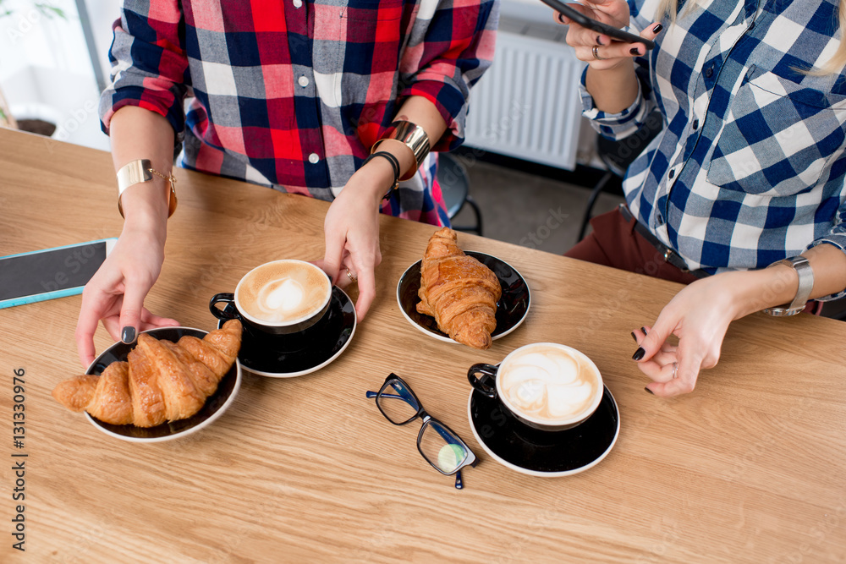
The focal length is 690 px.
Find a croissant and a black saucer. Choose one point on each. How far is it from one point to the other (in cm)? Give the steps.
Croissant: pixel (156, 379), depth: about 65.1 cm
Black saucer: pixel (541, 442), depth: about 66.3 cm
Gap in the image plane: about 37.1 cm
Depth gap = 66.3 - 65.1 = 1.2 cm
Total distance = sqrt(gap in the image plane^2 + depth gap^2) = sqrt(37.1^2 + 1.2^2) = 37.1 cm
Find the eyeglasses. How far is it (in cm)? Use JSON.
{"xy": [430, 432], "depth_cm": 69.1}
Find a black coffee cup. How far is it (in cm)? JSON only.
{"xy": [496, 391], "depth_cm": 66.5}
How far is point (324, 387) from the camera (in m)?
0.724
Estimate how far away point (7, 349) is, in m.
0.759
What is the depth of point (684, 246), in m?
0.963
